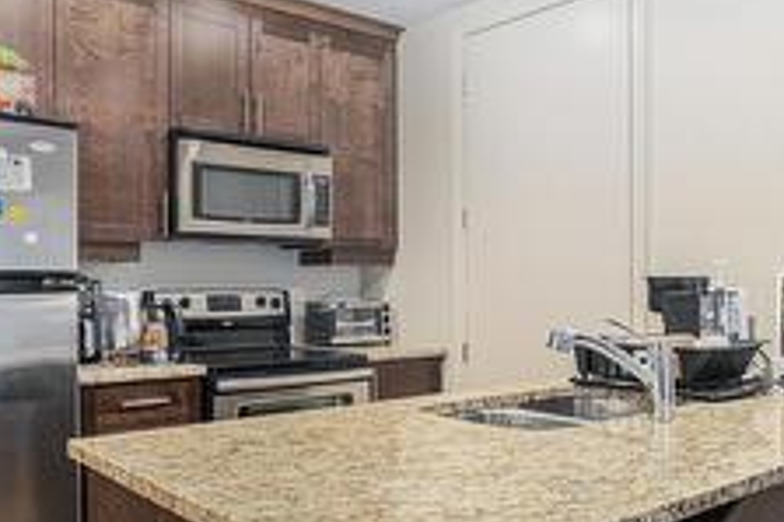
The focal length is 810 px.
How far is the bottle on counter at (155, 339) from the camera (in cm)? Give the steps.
Endpoints: (153, 307), (155, 364)
True span ≈ 23.2 cm
Apparent span = √((155 - 153)² + (364 - 307)²) = 57 px
Distance = focal length × true span / apparent span = 810 × 23.2 / 57 = 329.7 cm
